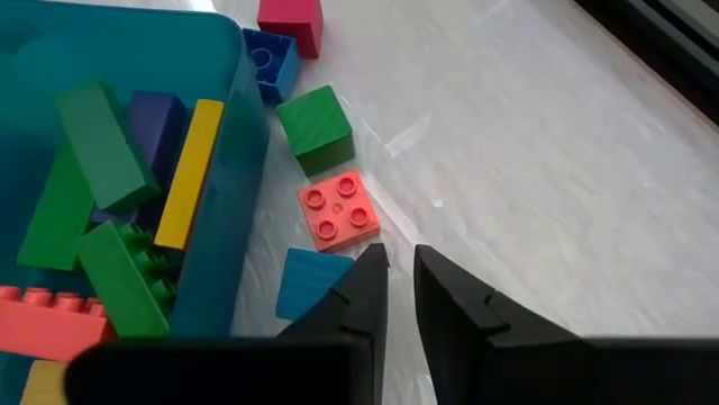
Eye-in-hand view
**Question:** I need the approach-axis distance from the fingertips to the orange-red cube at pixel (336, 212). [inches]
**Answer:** around 2.8 in

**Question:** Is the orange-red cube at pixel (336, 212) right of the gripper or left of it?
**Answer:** left

